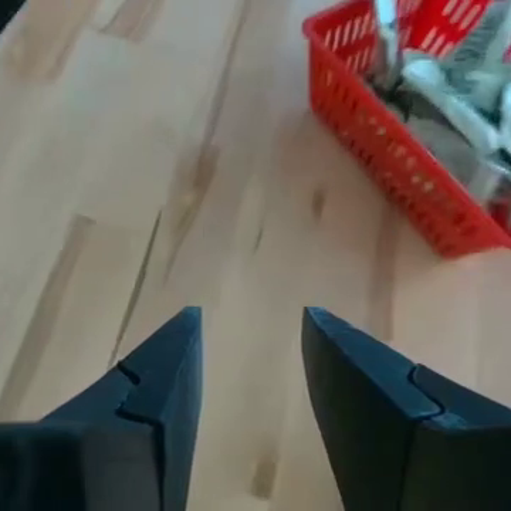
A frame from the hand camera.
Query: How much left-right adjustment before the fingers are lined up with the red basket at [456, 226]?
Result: Right 0.102 m
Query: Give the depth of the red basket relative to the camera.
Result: 0.219 m
